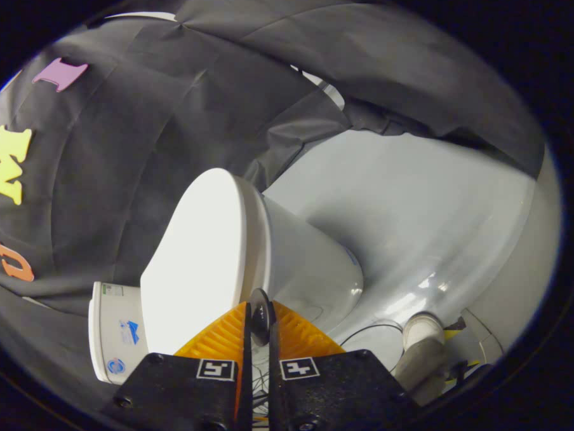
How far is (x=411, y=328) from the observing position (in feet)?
1.042

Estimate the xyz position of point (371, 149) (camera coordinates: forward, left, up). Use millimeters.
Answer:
(680, -322, 280)

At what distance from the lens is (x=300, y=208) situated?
795mm

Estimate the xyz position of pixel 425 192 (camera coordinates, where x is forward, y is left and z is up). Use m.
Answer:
(0.479, -0.400, 0.077)

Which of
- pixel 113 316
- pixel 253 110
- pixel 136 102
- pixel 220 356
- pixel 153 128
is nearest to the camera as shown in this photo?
pixel 220 356

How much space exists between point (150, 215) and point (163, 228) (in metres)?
0.121

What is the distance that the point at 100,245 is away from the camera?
0.705 meters

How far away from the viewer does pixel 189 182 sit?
901mm

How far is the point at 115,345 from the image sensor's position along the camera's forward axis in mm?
244

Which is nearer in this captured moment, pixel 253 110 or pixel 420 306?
pixel 420 306

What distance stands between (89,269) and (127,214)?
19.73 inches

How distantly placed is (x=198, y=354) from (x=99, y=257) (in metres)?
1.171

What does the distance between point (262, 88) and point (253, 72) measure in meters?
0.098

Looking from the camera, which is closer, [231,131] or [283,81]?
[283,81]

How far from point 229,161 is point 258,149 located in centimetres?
16.2

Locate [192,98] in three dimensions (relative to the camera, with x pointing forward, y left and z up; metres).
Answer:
(0.633, 0.359, 0.554)

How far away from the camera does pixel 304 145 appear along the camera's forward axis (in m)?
0.967

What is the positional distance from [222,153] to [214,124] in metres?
0.174

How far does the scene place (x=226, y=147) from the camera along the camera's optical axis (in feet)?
2.897

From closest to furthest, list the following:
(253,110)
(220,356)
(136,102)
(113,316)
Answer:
(220,356)
(113,316)
(136,102)
(253,110)

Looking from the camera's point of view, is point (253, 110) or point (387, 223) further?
point (253, 110)

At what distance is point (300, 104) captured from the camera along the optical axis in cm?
79.1

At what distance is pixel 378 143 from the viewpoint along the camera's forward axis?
0.666 m
